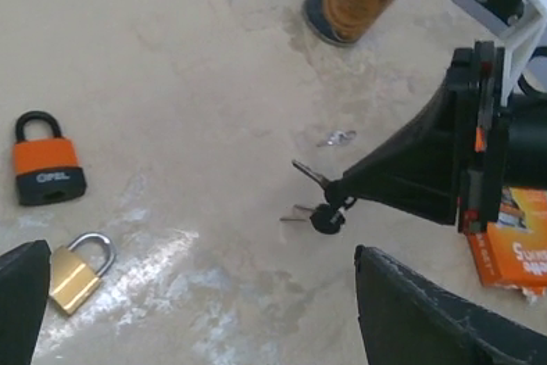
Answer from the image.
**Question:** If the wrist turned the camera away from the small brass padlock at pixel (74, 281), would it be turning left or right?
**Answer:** Right.

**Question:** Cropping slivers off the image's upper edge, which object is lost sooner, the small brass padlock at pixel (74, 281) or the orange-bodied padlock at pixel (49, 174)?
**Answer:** The orange-bodied padlock.

